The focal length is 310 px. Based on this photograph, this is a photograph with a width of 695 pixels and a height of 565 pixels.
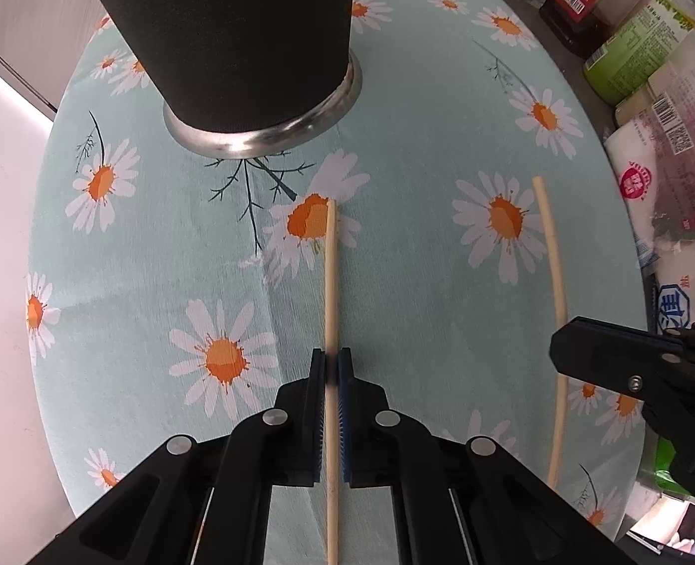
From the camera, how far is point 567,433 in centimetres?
13.1

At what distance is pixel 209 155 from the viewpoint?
0.138 meters

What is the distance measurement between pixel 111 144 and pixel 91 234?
0.060 metres

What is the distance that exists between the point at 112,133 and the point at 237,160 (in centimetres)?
10.2

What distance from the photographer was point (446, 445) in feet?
0.241

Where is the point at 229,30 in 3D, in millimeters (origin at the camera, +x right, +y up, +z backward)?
(-38, 84, -71)

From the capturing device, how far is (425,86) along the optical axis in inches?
5.99

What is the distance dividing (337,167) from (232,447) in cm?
12.5

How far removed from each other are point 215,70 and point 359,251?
0.098 m

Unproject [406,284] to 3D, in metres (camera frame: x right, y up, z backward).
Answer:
(0.026, -0.001, -0.136)

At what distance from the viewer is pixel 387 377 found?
13.0cm

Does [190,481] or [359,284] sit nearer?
[190,481]

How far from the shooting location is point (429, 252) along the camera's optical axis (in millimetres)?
138

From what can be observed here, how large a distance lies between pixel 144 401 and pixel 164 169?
0.122 metres

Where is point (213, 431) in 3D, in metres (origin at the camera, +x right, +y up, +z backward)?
(-0.062, -0.070, -0.122)

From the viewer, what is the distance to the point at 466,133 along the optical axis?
0.488 feet

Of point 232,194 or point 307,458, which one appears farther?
point 232,194

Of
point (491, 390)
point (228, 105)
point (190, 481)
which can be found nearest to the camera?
point (190, 481)

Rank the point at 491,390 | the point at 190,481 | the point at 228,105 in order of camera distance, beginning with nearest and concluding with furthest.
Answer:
the point at 190,481 → the point at 228,105 → the point at 491,390

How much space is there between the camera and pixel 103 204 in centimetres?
13.2

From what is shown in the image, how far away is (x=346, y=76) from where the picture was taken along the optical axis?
0.141m

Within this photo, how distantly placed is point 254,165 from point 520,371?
16.8 cm
